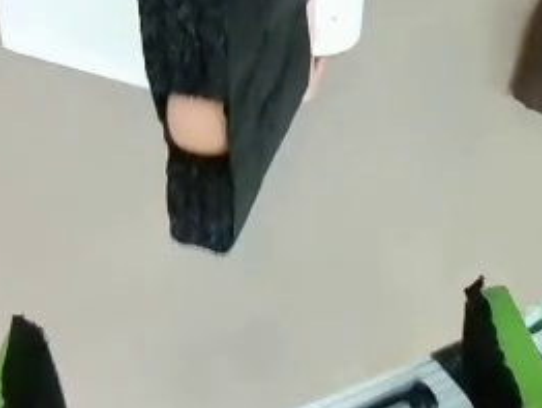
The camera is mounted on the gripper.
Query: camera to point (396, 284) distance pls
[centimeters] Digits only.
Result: 53.5
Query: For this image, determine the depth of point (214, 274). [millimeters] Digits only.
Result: 437
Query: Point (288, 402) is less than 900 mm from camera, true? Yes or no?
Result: Yes.
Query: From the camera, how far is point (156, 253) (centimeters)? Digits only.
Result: 40.5
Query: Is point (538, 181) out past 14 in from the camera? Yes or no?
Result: Yes.
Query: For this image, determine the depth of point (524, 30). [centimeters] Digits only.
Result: 43.9
